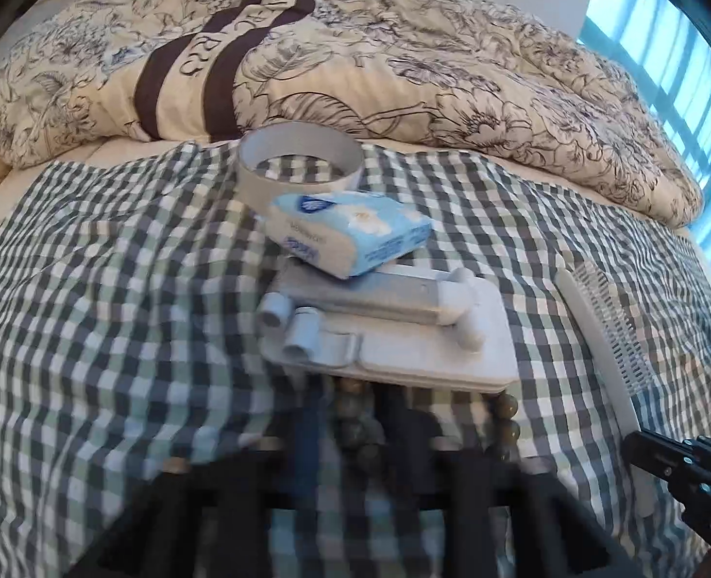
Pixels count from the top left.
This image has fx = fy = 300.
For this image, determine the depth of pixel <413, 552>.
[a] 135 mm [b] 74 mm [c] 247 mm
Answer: b
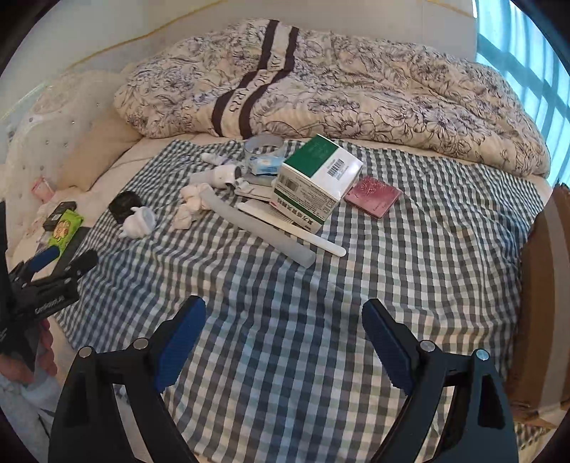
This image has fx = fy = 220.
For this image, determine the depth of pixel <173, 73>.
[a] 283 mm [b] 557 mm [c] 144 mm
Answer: b
